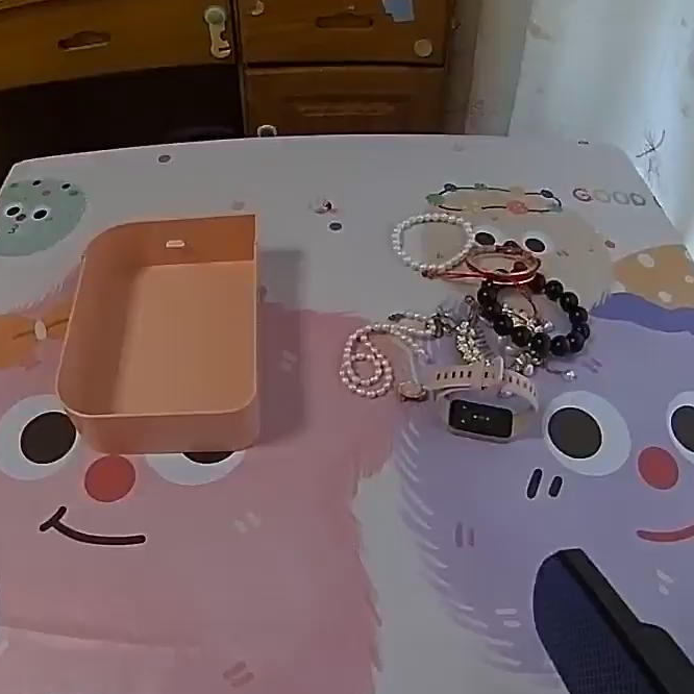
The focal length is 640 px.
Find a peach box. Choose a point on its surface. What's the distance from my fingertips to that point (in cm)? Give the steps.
Where the fingertips would meet: pixel (255, 540), depth ≈ 13.1 cm
Peach box: pixel (158, 369), depth ≈ 45.0 cm
Forward = object depth - fingertip depth = 45.0 - 13.1 = 31.9 cm
Right of the fingertips ≈ -6.9 cm
Down from the fingertips ≈ -3.7 cm
Total distance = sqrt(forward^2 + right^2 + down^2) = sqrt(31.9^2 + (-6.9)^2 + (-3.7)^2) = 32.8 cm
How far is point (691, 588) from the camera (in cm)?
31.9
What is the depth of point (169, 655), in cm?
33.0
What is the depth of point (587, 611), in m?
0.089
